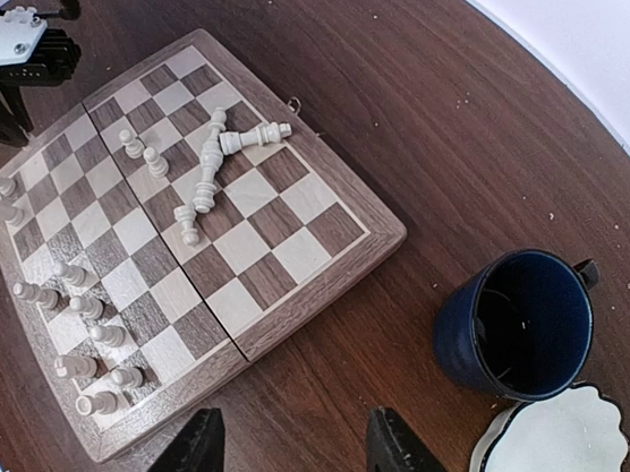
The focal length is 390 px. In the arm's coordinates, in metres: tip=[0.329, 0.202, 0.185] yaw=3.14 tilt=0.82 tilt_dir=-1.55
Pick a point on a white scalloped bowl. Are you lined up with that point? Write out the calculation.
White scalloped bowl: at (561, 446)
Spot straight below the gripper: (302, 397)
Error right in the picture: about 0.200 m
Error up in the picture: about -0.065 m
Picture right, in the arm's axes = (cos(yaw), sin(yaw)) = (cos(3.14), sin(3.14)) = (-1.000, 0.002)
Picture up, in the arm's axes = (-sin(yaw), cos(yaw)) = (-0.002, -1.000)
Move = error right * picture right + error up * picture up = 0.200 * (-1.000, 0.002) + (-0.065) * (-0.002, -1.000) = (-0.200, 0.065) m
Goal = tip + move = (0.329, 0.202) + (-0.200, 0.065) = (0.129, 0.267) m
Length of the move = sqrt((-0.200)^2 + 0.065^2) = 0.210 m
Lined up (within 0.02 m)? 0.210 >= 0.02, so no
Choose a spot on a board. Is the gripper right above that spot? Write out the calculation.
Board: at (295, 231)
Spot straight below the gripper: (302, 397)
Error right in the picture: about -0.002 m
Error up in the picture: about 0.115 m
Picture right, in the arm's axes = (cos(yaw), sin(yaw)) = (cos(3.14), sin(3.14)) = (-1.000, 0.002)
Picture up, in the arm's axes = (-sin(yaw), cos(yaw)) = (-0.002, -1.000)
Move = error right * picture right + error up * picture up = -0.002 * (-1.000, 0.002) + 0.115 * (-0.002, -1.000) = (0.002, -0.115) m
Goal = tip + move = (0.329, 0.202) + (0.002, -0.115) = (0.331, 0.087) m
Length of the move = sqrt(0.002^2 + (-0.115)^2) = 0.115 m
Lined up (within 0.02 m)? 0.115 >= 0.02, so no
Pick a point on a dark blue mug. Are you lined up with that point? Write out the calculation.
Dark blue mug: at (513, 331)
Spot straight below the gripper: (302, 397)
Error right in the picture: about 0.161 m
Error up in the picture: about 0.034 m
Picture right, in the arm's axes = (cos(yaw), sin(yaw)) = (cos(3.14), sin(3.14)) = (-1.000, 0.002)
Picture up, in the arm's axes = (-sin(yaw), cos(yaw)) = (-0.002, -1.000)
Move = error right * picture right + error up * picture up = 0.161 * (-1.000, 0.002) + 0.034 * (-0.002, -1.000) = (-0.161, -0.034) m
Goal = tip + move = (0.329, 0.202) + (-0.161, -0.034) = (0.168, 0.168) m
Length of the move = sqrt((-0.161)^2 + (-0.034)^2) = 0.165 m
Lined up (within 0.02 m)? 0.165 >= 0.02, so no
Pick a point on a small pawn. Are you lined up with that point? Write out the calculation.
Small pawn: at (159, 166)
Spot straight below the gripper: (302, 397)
Error right in the picture: about -0.107 m
Error up in the picture: about 0.170 m
Picture right, in the arm's axes = (cos(yaw), sin(yaw)) = (cos(3.14), sin(3.14)) = (-1.000, 0.002)
Picture up, in the arm's axes = (-sin(yaw), cos(yaw)) = (-0.002, -1.000)
Move = error right * picture right + error up * picture up = -0.107 * (-1.000, 0.002) + 0.170 * (-0.002, -1.000) = (0.107, -0.170) m
Goal = tip + move = (0.329, 0.202) + (0.107, -0.170) = (0.436, 0.032) m
Length of the move = sqrt(0.107^2 + (-0.170)^2) = 0.201 m
Lined up (within 0.02 m)? 0.201 >= 0.02, so no
